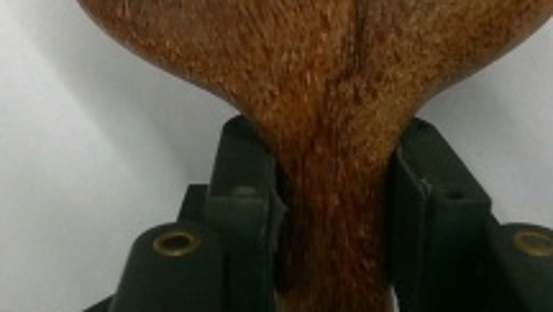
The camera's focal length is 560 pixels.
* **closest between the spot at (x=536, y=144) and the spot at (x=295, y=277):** spot at (x=295, y=277)
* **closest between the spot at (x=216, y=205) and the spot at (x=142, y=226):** spot at (x=216, y=205)
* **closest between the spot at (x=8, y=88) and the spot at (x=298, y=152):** spot at (x=298, y=152)
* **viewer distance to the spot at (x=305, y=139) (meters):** 0.07
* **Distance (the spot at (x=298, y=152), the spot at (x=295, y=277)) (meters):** 0.02
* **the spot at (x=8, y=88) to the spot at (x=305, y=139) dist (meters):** 0.07
